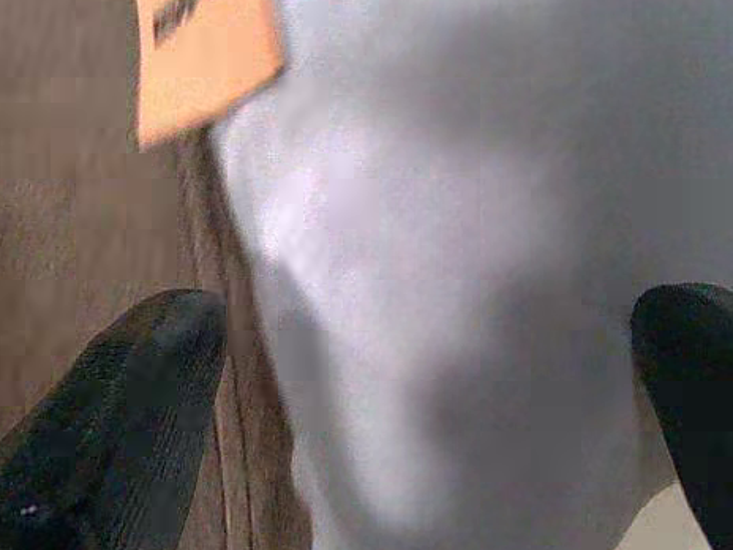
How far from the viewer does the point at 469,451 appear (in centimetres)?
10.1

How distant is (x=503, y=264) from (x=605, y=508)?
0.040m

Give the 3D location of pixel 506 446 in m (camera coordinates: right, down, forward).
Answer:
(0.022, 0.026, 0.100)

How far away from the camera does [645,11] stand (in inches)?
3.78

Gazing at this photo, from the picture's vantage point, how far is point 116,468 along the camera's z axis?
0.070m

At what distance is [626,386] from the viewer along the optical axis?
0.096m

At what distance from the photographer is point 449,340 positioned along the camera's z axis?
3.99 inches

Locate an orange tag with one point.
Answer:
[199,3]

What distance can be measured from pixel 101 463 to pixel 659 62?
0.094 metres

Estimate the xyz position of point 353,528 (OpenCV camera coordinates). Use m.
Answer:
(-0.002, 0.043, 0.110)

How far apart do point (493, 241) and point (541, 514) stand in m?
0.043

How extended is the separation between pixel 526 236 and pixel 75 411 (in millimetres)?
66

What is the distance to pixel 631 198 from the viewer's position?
0.325 ft

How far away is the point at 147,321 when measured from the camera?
0.075m

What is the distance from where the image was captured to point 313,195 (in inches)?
4.37
